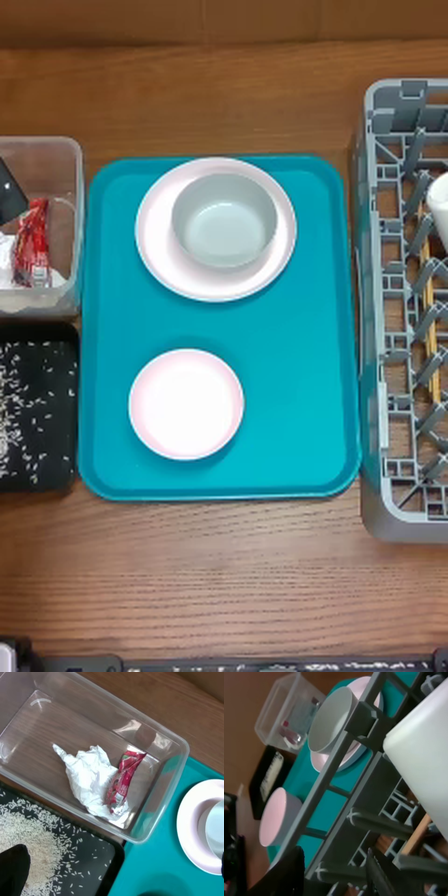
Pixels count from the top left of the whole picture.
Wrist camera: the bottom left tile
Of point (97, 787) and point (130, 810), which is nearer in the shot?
point (97, 787)

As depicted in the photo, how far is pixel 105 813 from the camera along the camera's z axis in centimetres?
36.0

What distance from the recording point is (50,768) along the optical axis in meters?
0.385

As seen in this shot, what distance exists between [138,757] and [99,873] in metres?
0.228

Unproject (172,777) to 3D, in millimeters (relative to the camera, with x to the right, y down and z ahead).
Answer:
(96, -9, 315)

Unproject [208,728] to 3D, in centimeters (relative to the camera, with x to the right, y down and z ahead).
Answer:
(22.3, -12.7, 44.9)

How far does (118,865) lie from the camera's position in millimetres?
362

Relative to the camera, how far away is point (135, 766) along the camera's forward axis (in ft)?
1.256

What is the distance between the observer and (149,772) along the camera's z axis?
0.409 m

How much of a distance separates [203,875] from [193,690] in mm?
409

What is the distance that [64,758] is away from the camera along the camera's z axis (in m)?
0.352

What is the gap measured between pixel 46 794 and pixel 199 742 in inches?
13.45

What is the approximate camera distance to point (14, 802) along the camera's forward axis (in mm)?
366

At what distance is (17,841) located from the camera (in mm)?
356

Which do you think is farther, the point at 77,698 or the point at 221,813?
the point at 221,813

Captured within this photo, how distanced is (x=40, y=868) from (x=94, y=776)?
183mm

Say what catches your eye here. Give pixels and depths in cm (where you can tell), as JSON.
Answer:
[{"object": "clear tub", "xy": [21, 728]}, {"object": "crumpled white tissue", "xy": [86, 775], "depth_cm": 34.4}, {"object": "red wrapper", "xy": [123, 780], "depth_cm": 36.1}]

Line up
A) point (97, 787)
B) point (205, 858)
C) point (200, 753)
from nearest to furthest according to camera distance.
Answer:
point (97, 787) < point (205, 858) < point (200, 753)
